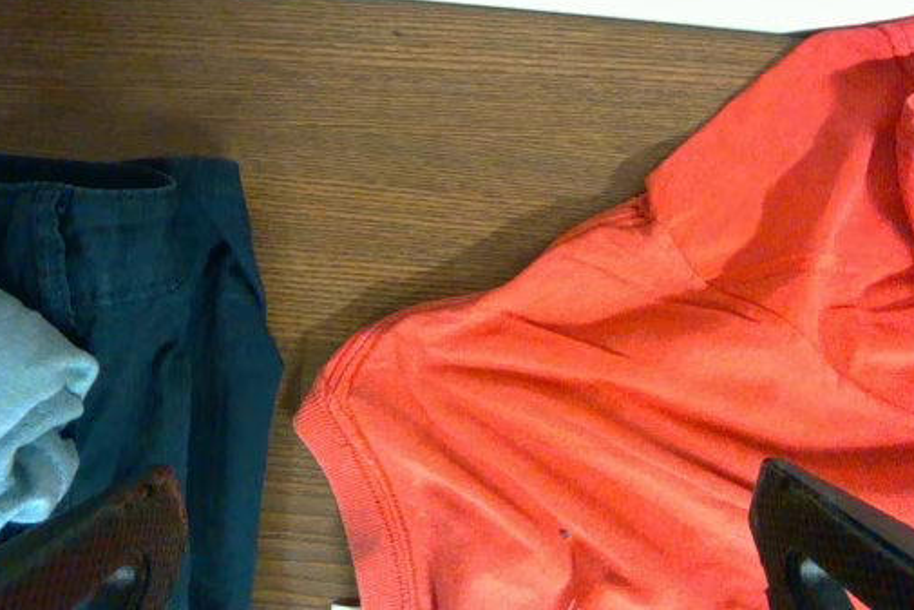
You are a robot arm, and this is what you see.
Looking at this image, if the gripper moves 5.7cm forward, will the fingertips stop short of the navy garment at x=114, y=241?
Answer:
Yes.
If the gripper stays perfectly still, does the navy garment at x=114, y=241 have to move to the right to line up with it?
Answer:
Yes.
